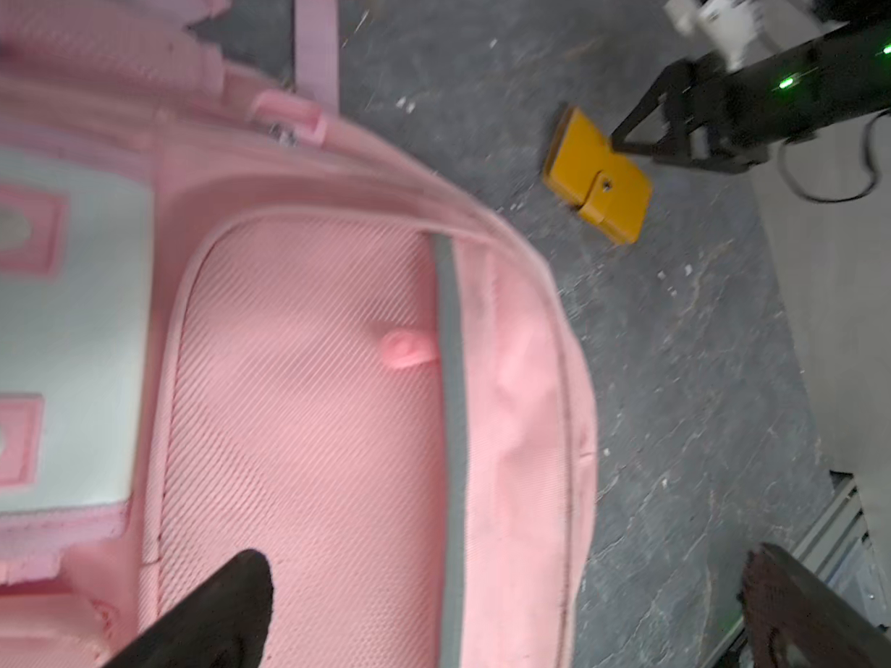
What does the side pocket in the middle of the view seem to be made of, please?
Mesh fabric
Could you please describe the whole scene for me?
A large pink bag with a mesh side pocket and a grey strip fills much of the view, lying on a dark grey, marbled surface. Near the top right, a black robotic gripper with green lights is beside a small yellow item with a snap closure. Two dark, blurry gripper fingers show at the bottom edge.
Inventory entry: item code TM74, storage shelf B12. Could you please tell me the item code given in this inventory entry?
TM74
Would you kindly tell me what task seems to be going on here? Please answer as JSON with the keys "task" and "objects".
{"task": "robot grippers appear to be handling a small item near a bag, possibly to pack or unpack it", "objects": ["pink bag", "small yellow item with a snap", "robot grippers"]}
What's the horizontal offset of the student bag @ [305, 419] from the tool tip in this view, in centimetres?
The sideways correction needed to align the end effector with the student bag @ [305, 419] is 8.2 cm to the left.
